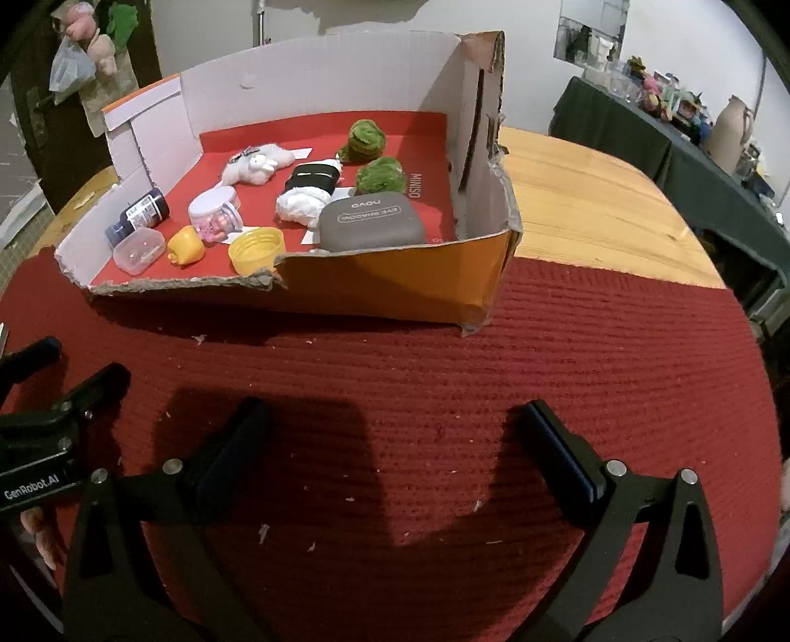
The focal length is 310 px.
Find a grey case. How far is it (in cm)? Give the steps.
Location: (382, 219)
Edge pixels: (318, 226), (418, 216)
Apparent size = sqrt((418 - 318)^2 + (226 - 216)^2) = 100 px
Actual size: about 5.5 cm
Distance = focal length * actual size / apparent size = 310 * 5.5 / 100 = 17.1 cm
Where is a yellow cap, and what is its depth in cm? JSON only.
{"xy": [256, 248], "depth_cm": 16.2}
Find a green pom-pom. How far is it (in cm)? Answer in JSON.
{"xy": [382, 175], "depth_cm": 19.3}
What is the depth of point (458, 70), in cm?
19.4
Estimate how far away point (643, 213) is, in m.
0.23
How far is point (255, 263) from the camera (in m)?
0.15
